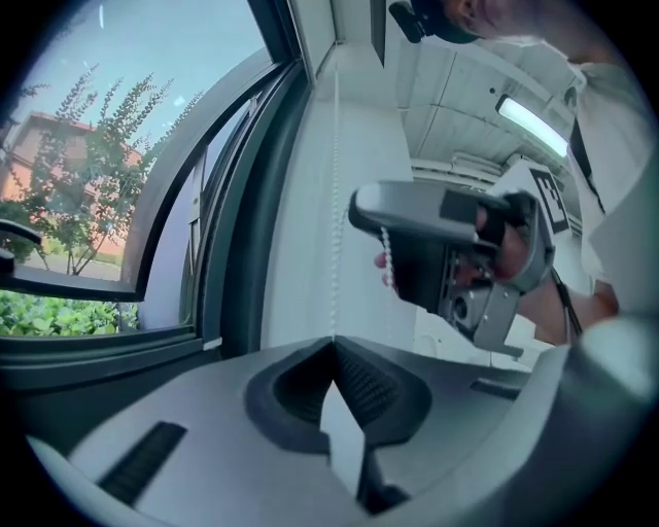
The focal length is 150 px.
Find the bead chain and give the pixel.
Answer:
(336, 206)

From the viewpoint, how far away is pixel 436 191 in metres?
0.081

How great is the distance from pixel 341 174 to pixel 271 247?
0.174m

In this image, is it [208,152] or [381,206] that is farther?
[208,152]

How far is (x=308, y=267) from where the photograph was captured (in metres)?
0.232

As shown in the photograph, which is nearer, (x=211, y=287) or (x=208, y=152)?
(x=211, y=287)

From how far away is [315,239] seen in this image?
23.7 centimetres

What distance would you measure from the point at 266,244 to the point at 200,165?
23.7 cm

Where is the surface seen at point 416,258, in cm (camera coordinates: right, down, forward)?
(7.7, -0.3, 12.8)

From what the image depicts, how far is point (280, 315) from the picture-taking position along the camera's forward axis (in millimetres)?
225

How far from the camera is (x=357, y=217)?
0.111 metres

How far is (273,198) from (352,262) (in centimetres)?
16.5

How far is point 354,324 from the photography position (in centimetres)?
21.1

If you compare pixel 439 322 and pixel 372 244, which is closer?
pixel 372 244

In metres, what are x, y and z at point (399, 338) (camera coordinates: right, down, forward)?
(0.098, 0.109, 0.199)

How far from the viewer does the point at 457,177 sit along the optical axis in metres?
1.477

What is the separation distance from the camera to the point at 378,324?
0.206m

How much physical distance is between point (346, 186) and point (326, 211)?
5.5 centimetres
